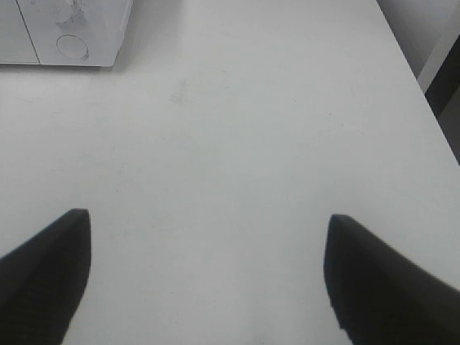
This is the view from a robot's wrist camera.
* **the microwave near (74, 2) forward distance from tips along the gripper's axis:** 373 mm.
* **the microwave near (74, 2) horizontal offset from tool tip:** 144 mm to the left.
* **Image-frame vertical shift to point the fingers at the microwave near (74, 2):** Up.
